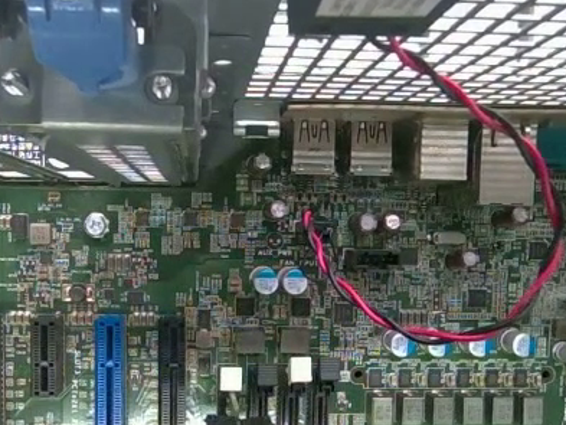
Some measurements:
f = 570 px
What's the distance to the point at <159, 339> from the camera position? Reply in plain English.
I'd say 0.181 m.
For the point at <401, 244> and the point at <124, 113>, how much farther from the camera is the first? Reply in plain English.
Around 0.118 m, I think.
Looking at this photo, what's the depth of the point at <141, 209>? Reply in plain English.
The camera is 0.185 m from the point at <141, 209>.
From this vantage point, how far off is the point at <255, 310>? Reply in plain English.
Its depth is about 0.190 m.
Camera distance of the point at <429, 244>? Reply in plain English.
Roughly 0.200 m.
